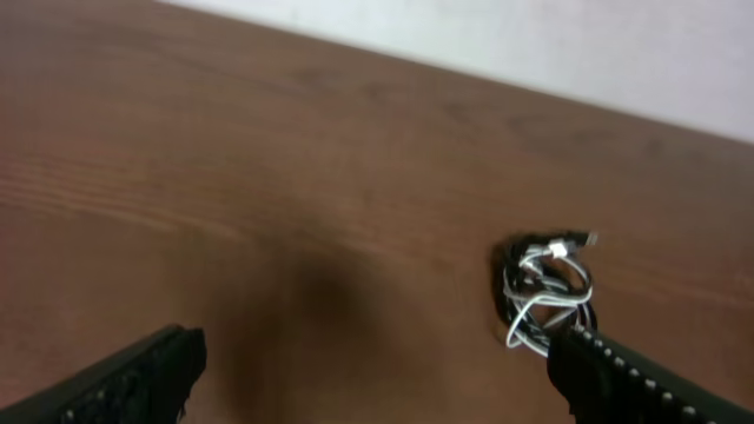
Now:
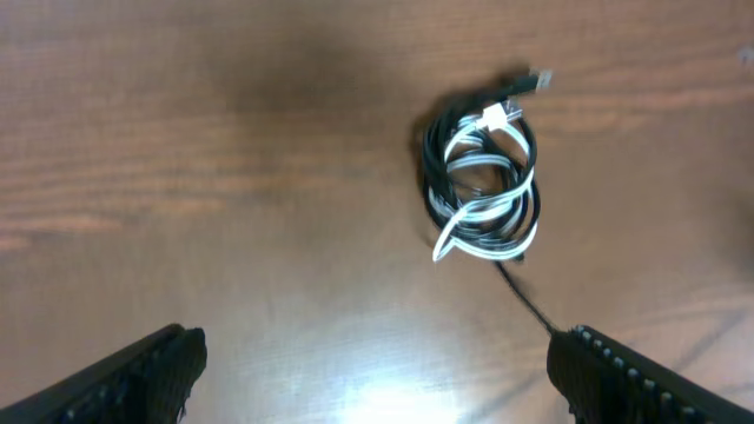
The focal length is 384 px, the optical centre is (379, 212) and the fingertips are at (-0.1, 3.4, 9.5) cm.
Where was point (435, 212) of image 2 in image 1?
[507, 304]
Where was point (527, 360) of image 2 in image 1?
out of view
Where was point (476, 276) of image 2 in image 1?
[539, 370]
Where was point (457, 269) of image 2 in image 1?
[524, 362]
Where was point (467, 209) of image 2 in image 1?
[537, 304]
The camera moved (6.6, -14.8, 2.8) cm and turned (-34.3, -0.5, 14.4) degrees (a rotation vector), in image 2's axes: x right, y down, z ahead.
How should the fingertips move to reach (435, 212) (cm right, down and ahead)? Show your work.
Match in image 1: (507, 304)
Lens distortion: small
Corrected for the turn = (507, 304) rotated by (34.3, 0.5, -14.4) degrees = (509, 29)
Parallax in y = 29 - 212 = -183 px
Pixels from centre = 29 - 212 = -183 px
Depth = (focal length * move down - pixels from centre * move ahead) / parallax = (384 * (-14.8) - (-183) * 2.8) / (-183) = (-5683.2 - (-512.4)) / (-183) = -5170.8 / (-183) = 28.3 cm
Right of the camera = (x - centre x) * depth / focal length = (435 - 379) * 28.3 / 384 = 4.1 cm
Down from the camera = (y - centre y) * depth / focal length = (212 - 212) * 28.3 / 384 = 0.0 cm
From the fingertips = (right, down, depth) - fingertips = (4.1, 0.0, 28.3) - (-0.1, 3.4, 9.5) = (4.2, -3.4, 18.8) cm
If I closed now, would that point be between the fingertips? no
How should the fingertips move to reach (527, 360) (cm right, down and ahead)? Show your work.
Match in image 1: out of view, so can't triangulate
Depth: about 30.3 cm
Right of the camera = (x - centre x) * depth / focal length = (527 - 379) * 30.3 / 384 = 11.7 cm
Down from the camera = (y - centre y) * depth / focal length = (360 - 212) * 30.3 / 384 = 11.7 cm
From the fingertips = (right, down, depth) - fingertips = (11.7, 11.7, 30.3) - (-0.1, 3.4, 9.5) = (11.8, 8.3, 20.8) cm
If I closed now, would that point be between the fingertips? no
